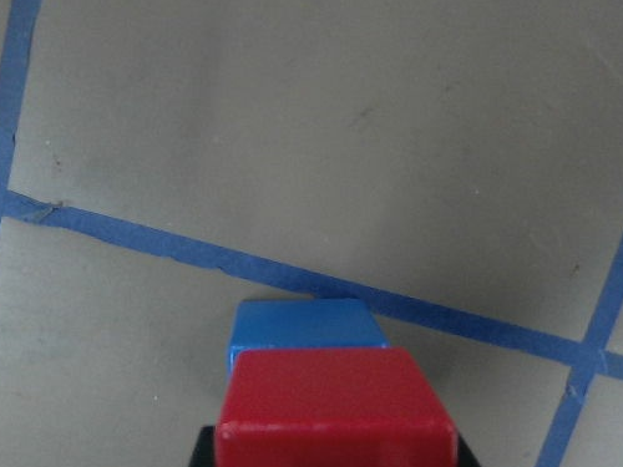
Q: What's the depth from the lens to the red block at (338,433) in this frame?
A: Approximately 12 cm.
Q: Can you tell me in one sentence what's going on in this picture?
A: A red block is seen close to the camera, partly covering a blue block, above a grey surface marked with lines of blue tape.
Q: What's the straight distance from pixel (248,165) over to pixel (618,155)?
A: Approximately 14 cm.
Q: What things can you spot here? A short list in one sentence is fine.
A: I can see a red block, a blue block, strips of blue tape, a grey surface and some dark parts at the bottom edge.
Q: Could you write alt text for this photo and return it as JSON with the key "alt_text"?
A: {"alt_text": "A red block in front of a blue block, over a grey surface crossed by strips of blue tape"}
